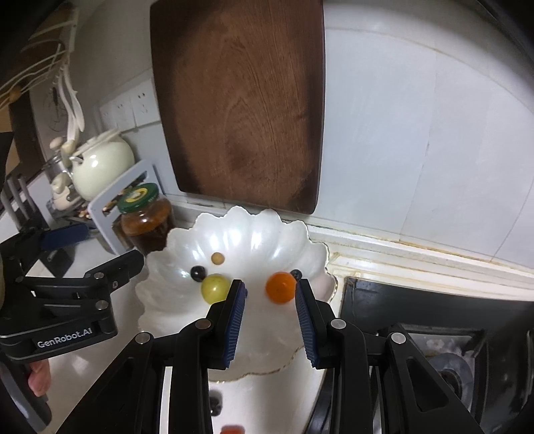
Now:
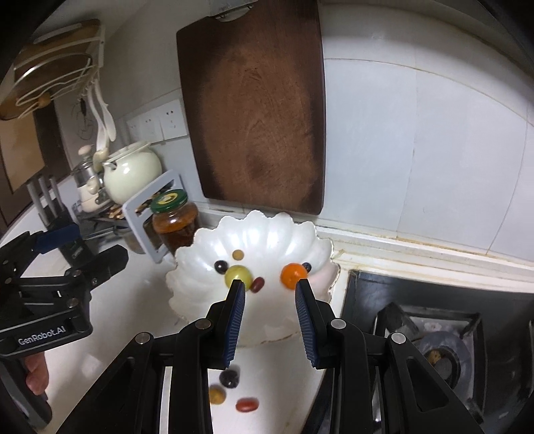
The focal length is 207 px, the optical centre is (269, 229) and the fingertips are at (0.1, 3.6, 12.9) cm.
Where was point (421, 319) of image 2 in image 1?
[423, 336]
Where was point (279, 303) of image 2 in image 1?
[265, 321]
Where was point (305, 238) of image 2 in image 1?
[295, 241]
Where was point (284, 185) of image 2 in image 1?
[271, 178]
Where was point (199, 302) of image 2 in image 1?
[173, 316]
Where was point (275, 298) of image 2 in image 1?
[261, 315]
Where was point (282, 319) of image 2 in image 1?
[268, 342]
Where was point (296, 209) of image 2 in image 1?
[285, 207]
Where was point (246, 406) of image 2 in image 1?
[231, 433]
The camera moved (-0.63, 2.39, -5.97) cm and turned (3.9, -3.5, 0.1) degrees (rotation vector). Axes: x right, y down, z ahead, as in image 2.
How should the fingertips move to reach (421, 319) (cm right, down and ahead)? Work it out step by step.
In image 1: (423, 336)
Lens distortion: too large to triangulate
Depth ≈ 22.1 cm
Right of the camera ≈ 22.2 cm
Down from the camera ≈ 13.2 cm
Offset = (right, down, depth) - fingertips = (22.2, 13.2, 22.1) - (0.1, 3.6, 12.9) = (22.1, 9.6, 9.2) cm
Would the fingertips close on that exact spot? no
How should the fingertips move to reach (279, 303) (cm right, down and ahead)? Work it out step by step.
In image 1: (265, 321)
Lens distortion: too large to triangulate
Depth ≈ 32.3 cm
Right of the camera ≈ 1.5 cm
Down from the camera ≈ 12.1 cm
Offset = (right, down, depth) - fingertips = (1.5, 12.1, 32.3) - (0.1, 3.6, 12.9) = (1.4, 8.5, 19.4) cm
Would the fingertips close on that exact spot? no
